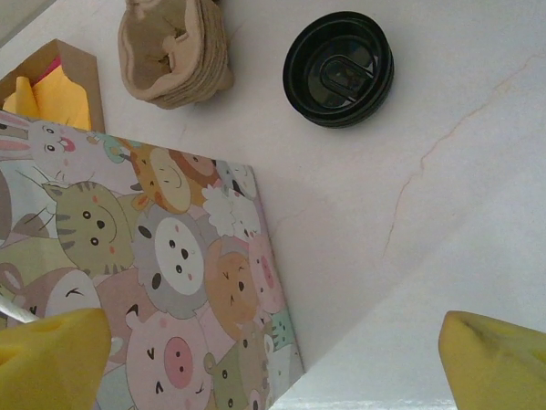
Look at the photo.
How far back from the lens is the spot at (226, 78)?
364 millimetres

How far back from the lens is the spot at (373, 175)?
311 millimetres

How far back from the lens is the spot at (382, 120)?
309 millimetres

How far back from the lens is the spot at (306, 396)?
328 millimetres

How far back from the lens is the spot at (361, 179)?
315 millimetres

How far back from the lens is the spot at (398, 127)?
302 millimetres

